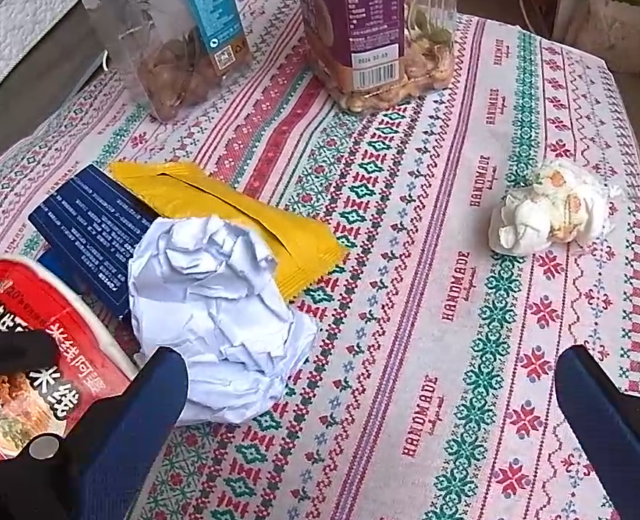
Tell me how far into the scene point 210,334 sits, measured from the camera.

17.5 cm.

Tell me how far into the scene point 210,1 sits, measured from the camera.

28.1 cm.

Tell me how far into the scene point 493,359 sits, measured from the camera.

20.1 cm.

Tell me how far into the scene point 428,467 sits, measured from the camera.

18.2 cm.

